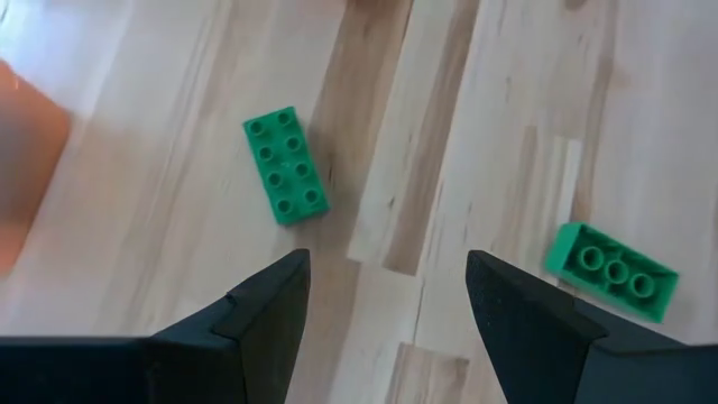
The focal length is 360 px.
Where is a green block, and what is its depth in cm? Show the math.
Location: (591, 262)
Opposite edges: (600, 296), (624, 246)
Apparent size = sqrt((624 - 600)^2 + (296 - 246)^2) = 55 px
Physical size: about 3.3 cm
Distance = focal length * physical size / apparent size = 360 * 3.3 / 55 = 21.6 cm
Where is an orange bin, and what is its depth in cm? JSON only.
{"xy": [34, 118], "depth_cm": 19.6}
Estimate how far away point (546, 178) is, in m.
0.234
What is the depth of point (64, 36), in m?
0.232
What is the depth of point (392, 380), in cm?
21.6
